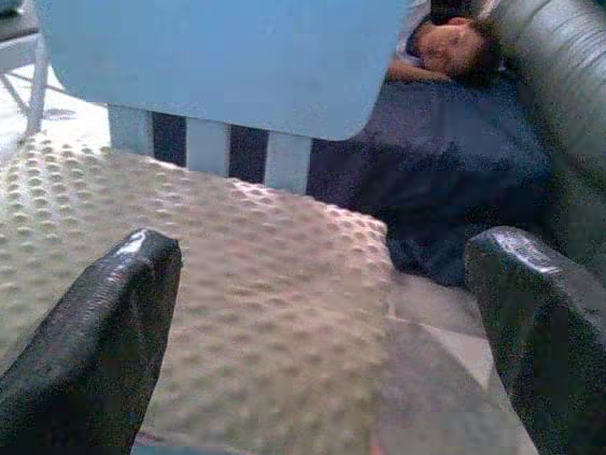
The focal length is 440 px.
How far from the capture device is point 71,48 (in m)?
0.428

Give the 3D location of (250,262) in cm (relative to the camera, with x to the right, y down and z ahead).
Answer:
(-4.4, 3.0, 36.6)

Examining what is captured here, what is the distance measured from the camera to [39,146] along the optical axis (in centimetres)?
46.8

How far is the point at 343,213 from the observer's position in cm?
44.5

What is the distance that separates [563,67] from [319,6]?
74.0 cm

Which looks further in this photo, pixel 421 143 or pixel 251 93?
pixel 421 143

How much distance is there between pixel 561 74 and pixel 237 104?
769mm

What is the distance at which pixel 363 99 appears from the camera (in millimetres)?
418

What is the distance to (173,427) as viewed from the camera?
0.953ft

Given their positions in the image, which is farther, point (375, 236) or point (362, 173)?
point (362, 173)

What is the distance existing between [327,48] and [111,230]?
0.833 feet

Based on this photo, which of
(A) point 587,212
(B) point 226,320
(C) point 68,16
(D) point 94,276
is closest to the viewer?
(D) point 94,276

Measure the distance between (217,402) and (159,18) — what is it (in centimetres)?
34.2

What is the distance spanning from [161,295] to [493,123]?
100.0 cm

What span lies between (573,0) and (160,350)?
1.210 m

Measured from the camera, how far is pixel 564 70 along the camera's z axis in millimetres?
886

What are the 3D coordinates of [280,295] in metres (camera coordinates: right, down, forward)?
(-0.018, 0.054, 0.347)

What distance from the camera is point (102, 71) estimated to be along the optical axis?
0.436m

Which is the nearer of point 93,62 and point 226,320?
point 226,320

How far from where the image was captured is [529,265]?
0.264ft

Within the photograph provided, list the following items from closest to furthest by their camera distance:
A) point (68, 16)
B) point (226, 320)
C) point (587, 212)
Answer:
point (226, 320) → point (68, 16) → point (587, 212)

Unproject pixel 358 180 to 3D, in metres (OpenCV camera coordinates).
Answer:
(0.115, -0.097, 0.900)

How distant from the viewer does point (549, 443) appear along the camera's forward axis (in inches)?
2.96
